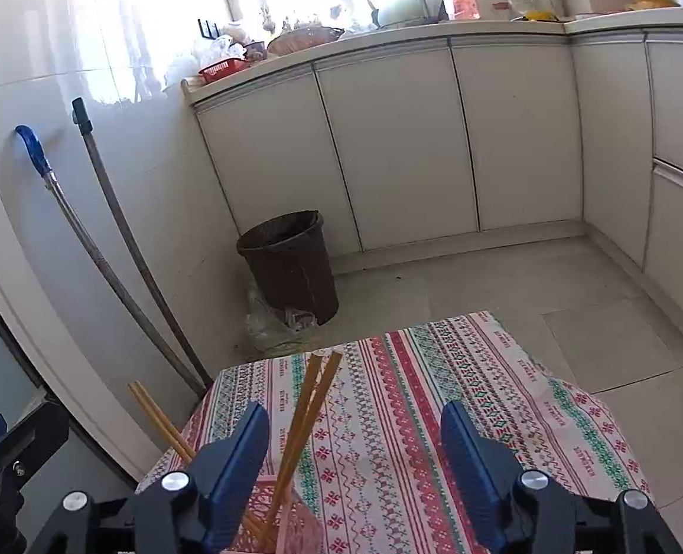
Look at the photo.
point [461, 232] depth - 116.9 cm
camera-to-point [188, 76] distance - 100.0 cm
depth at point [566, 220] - 109.6 cm
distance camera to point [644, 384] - 55.8 cm
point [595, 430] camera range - 29.4 cm
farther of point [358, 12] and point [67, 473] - Point [358, 12]
